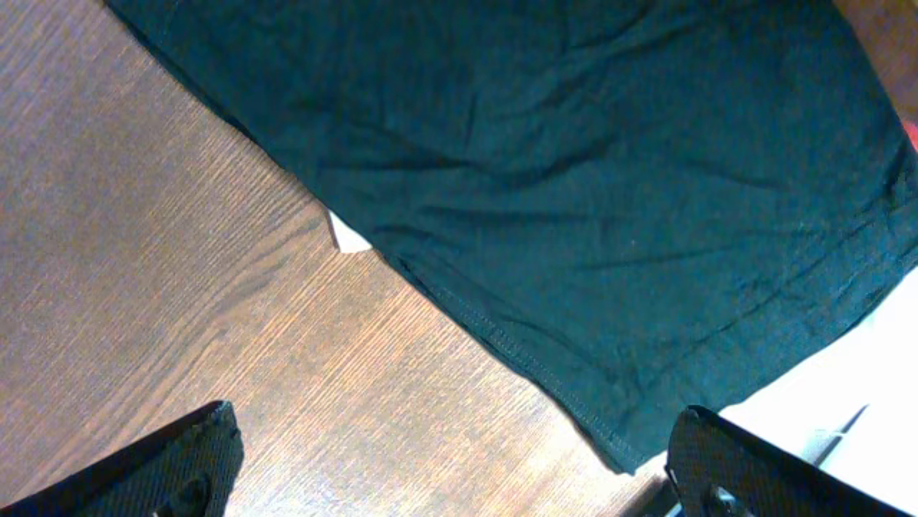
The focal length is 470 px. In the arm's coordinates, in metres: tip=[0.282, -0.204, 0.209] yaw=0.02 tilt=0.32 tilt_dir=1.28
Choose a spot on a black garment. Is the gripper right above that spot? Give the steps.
Black garment: at (620, 165)
Where the gripper would land: (423, 270)
Offset right in the image ≈ 0.128 m
Offset up in the image ≈ 0.068 m
Image right, in the arm's axes = (cos(yaw), sin(yaw)) = (cos(0.02), sin(0.02)) = (1.000, 0.020)
Image up, in the arm's axes = (-sin(yaw), cos(yaw)) = (-0.020, 1.000)
Move = offset right * image right + offset up * image up = 0.128 * (1.000, 0.020) + 0.068 * (-0.020, 1.000) = (0.127, 0.071) m
New position = tip + move = (0.282, -0.204) + (0.127, 0.071) = (0.409, -0.133) m
Distance to move = sqrt(0.127^2 + 0.071^2) = 0.145 m
Lined up (within 0.02 m)? 0.145 >= 0.02, so no
